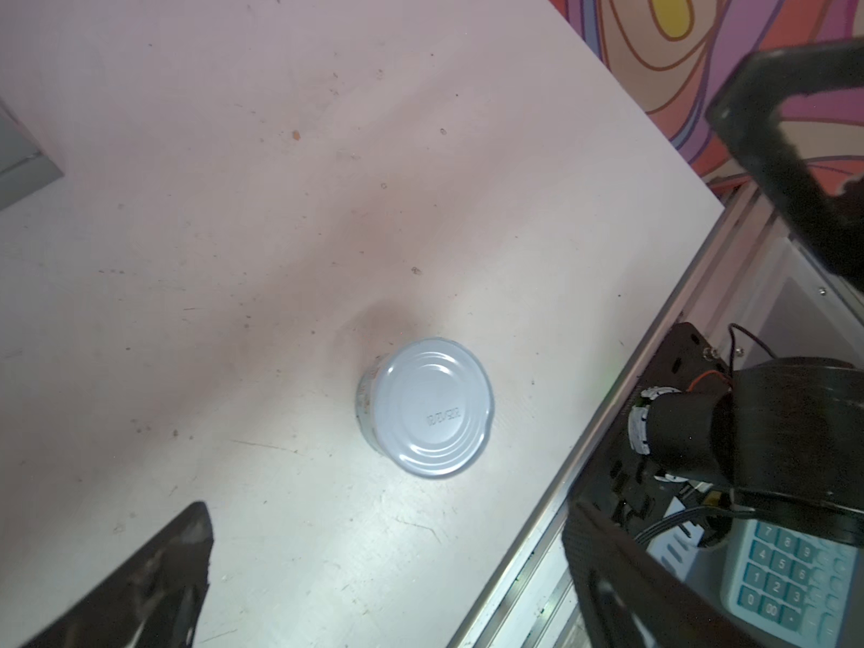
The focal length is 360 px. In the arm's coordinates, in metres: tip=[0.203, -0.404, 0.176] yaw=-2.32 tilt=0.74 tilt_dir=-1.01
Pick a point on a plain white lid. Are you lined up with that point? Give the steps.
Plain white lid: at (425, 406)
Going straight down, the gripper lands at: (329, 456)
Offset right in the image ≈ 0.048 m
Offset up in the image ≈ 0.031 m
Image right, in the arm's axes = (cos(yaw), sin(yaw)) = (cos(-2.32), sin(-2.32)) = (-0.681, -0.732)
Image up, in the arm's axes = (-sin(yaw), cos(yaw)) = (0.732, -0.681)
Move = offset right × image right + offset up × image up = 0.048 × (-0.681, -0.732) + 0.031 × (0.732, -0.681) = (-0.010, -0.056) m
Goal = tip + move = (0.203, -0.404) + (-0.010, -0.056) = (0.193, -0.460) m
Length of the move = √((-0.010)² + (-0.056)²) = 0.057 m
Lined up (within 0.02 m)? 0.057 ≥ 0.02, so no
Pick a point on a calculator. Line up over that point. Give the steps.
Calculator: at (786, 572)
Going straight down, the gripper lands at: (329, 456)
Offset right in the image ≈ 0.367 m
Offset up in the image ≈ -0.090 m
Image right, in the arm's axes = (cos(yaw), sin(yaw)) = (cos(-2.32), sin(-2.32)) = (-0.681, -0.732)
Image up, in the arm's axes = (-sin(yaw), cos(yaw)) = (0.732, -0.681)
Move = offset right × image right + offset up × image up = 0.367 × (-0.681, -0.732) + (-0.090) × (0.732, -0.681) = (-0.316, -0.207) m
Goal = tip + move = (0.203, -0.404) + (-0.316, -0.207) = (-0.113, -0.611) m
Length of the move = √((-0.316)² + (-0.207)²) = 0.378 m
Already lined up (within 0.02 m)? 0.378 ≥ 0.02, so no
